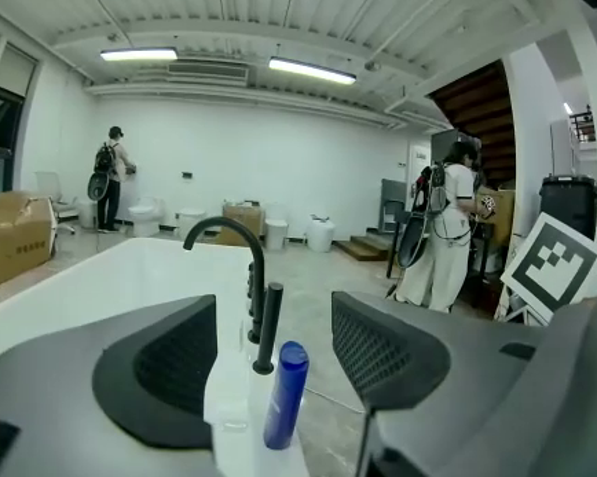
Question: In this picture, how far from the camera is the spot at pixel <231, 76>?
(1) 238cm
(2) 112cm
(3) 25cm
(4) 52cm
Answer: 1

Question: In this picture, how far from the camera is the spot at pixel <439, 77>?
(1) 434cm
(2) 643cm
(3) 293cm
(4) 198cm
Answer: 4

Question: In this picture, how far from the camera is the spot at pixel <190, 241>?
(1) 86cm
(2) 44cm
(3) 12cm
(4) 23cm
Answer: 2

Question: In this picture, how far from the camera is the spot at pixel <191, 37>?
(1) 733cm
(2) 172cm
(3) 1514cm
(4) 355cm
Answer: 2

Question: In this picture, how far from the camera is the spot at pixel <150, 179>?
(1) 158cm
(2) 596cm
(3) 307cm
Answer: 3

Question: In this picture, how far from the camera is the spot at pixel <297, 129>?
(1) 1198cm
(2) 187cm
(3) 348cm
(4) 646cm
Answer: 3

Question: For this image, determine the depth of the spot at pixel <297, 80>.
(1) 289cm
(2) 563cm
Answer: 1

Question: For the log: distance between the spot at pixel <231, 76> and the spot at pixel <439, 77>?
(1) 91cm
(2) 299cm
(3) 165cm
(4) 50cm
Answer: 2

